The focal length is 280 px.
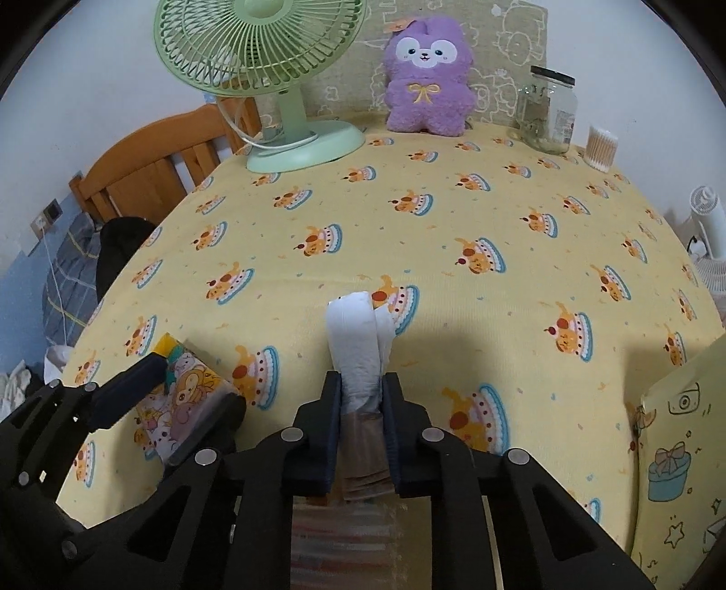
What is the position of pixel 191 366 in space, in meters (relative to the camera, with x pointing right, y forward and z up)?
(-0.082, 0.116, -0.027)

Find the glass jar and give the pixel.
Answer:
[549,108]

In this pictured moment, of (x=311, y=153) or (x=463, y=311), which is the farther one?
(x=311, y=153)

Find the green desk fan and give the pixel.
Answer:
[258, 49]

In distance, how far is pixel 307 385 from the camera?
0.444 ft

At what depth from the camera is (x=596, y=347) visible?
0.406ft

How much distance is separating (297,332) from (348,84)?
1.570ft

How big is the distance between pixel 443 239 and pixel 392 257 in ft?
0.138

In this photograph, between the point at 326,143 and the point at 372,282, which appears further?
the point at 326,143

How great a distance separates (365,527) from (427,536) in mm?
33

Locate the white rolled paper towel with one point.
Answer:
(358, 344)

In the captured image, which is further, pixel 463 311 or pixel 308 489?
pixel 463 311

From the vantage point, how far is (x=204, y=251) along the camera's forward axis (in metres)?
0.218

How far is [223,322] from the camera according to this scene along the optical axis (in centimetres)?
16.6

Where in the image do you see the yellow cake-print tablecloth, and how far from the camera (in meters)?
[453, 204], 0.219 meters

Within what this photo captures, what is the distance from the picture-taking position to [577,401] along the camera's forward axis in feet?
0.356

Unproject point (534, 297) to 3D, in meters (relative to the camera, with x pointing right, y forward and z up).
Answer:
(0.109, 0.152, 0.009)

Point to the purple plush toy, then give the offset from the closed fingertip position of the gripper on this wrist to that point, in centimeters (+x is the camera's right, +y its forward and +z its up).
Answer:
(426, 76), offset (9.0, 14.7, 35.9)

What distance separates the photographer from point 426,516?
9.1 centimetres

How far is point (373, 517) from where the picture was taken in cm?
7.8

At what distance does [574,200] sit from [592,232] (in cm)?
5.8

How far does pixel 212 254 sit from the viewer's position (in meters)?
0.213
